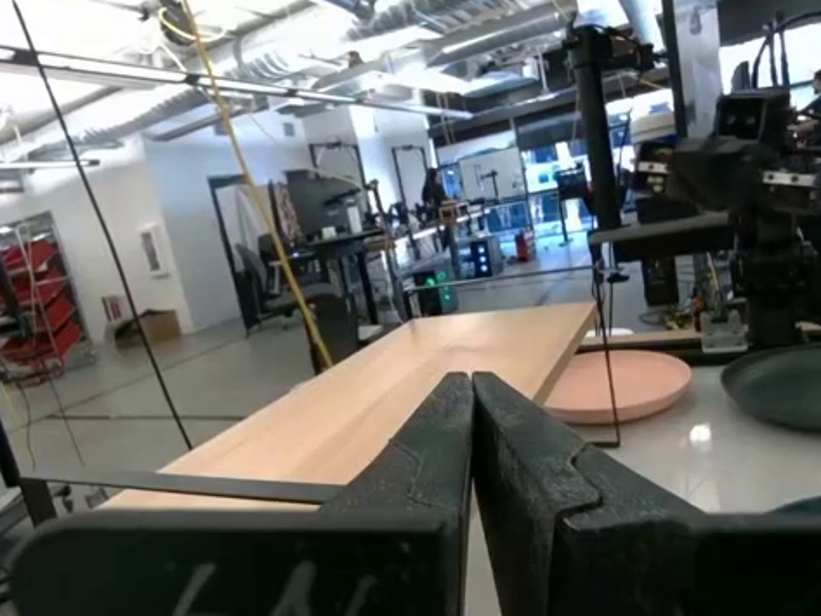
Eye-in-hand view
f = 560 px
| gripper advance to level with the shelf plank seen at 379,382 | 0.26 m |
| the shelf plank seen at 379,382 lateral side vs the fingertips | Left |
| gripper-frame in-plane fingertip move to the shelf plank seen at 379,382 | Left 0.04 m, down 0.13 m |
